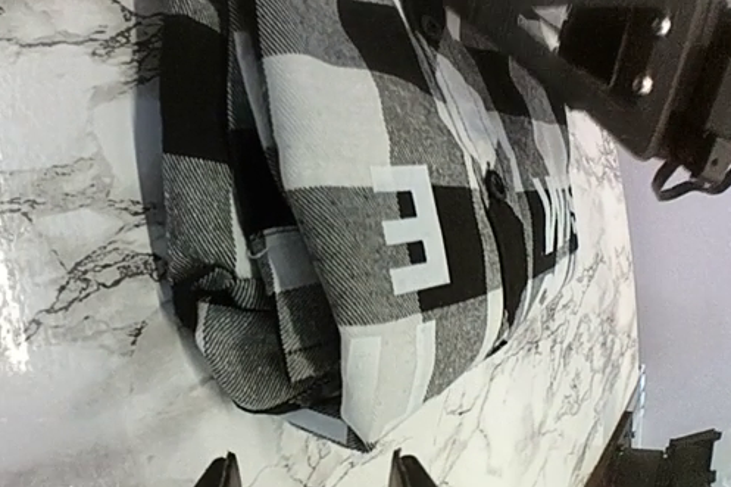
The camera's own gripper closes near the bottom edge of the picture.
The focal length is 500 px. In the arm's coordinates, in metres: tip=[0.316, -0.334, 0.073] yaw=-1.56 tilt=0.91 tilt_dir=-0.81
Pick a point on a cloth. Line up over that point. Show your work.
Cloth: pixel (368, 200)
Going straight down, the gripper lands at: (171, 419)
Gap right in the image ≈ 0.031 m
Gap up in the image ≈ 0.064 m
Image right, in the arm's axes = (cos(yaw), sin(yaw)) = (cos(-1.56), sin(-1.56)) = (0.011, -1.000)
Image up, in the arm's axes = (-sin(yaw), cos(yaw)) = (1.000, 0.011)
Move = gap right × image right + gap up × image up = 0.031 × (0.011, -1.000) + 0.064 × (1.000, 0.011) = (0.064, -0.030) m
New position = tip + move = (0.316, -0.334) + (0.064, -0.030) = (0.380, -0.364) m
Distance to move = √(0.064² + (-0.030)²) = 0.071 m
Lined up already (within 0.02 m)? 0.071 ≥ 0.02, so no
